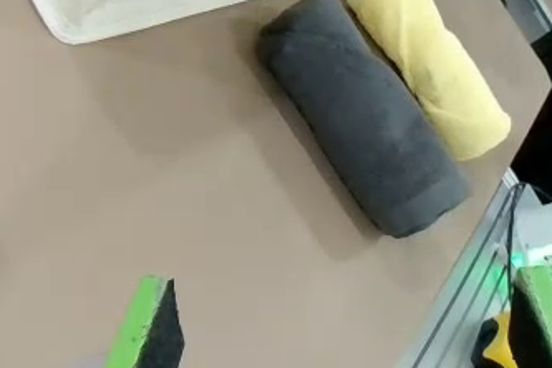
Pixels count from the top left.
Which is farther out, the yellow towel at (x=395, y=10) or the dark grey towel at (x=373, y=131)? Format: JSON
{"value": "yellow towel"}

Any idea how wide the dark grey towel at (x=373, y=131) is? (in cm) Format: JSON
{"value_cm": 8.4}

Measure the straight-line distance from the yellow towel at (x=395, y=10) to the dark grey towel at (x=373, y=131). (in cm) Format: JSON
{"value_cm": 20.0}

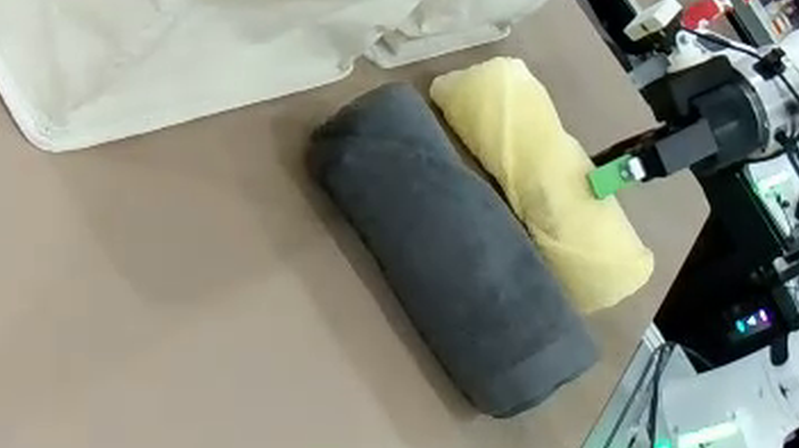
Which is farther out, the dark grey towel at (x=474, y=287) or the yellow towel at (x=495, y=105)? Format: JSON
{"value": "yellow towel"}

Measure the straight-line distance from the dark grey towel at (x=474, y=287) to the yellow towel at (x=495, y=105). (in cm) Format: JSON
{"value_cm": 20.6}

